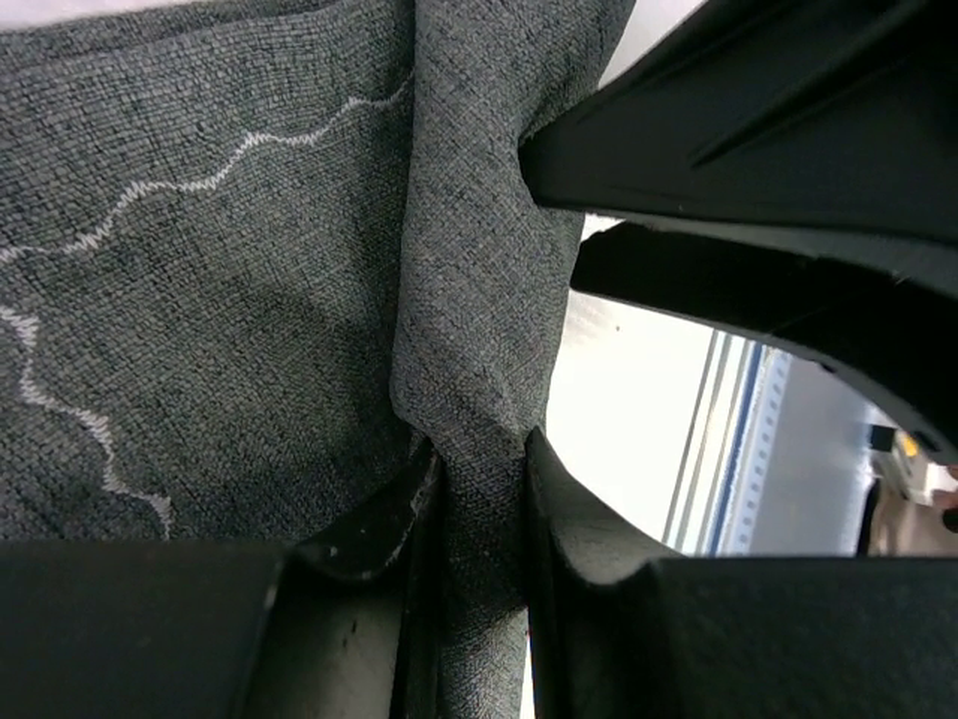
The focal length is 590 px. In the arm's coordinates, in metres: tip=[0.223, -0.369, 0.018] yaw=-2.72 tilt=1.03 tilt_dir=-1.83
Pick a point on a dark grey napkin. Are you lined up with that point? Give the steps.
Dark grey napkin: pixel (226, 300)
Where the gripper would land if lowered straight down: (452, 428)
Error right in the image ≈ -0.058 m
Error up in the image ≈ 0.036 m
Image right, in the arm's axes = (cos(yaw), sin(yaw)) = (cos(-2.72), sin(-2.72)) = (-0.912, -0.409)
Image up, in the arm's axes = (-sin(yaw), cos(yaw)) = (0.409, -0.912)
Move = error right × image right + error up × image up = -0.058 × (-0.912, -0.409) + 0.036 × (0.409, -0.912) = (0.068, -0.009) m
Goal = tip + move = (0.223, -0.369) + (0.068, -0.009) = (0.291, -0.378) m
Distance to move = √(0.068² + (-0.009)²) = 0.069 m
Lined up (within 0.02 m)? 0.069 ≥ 0.02, so no
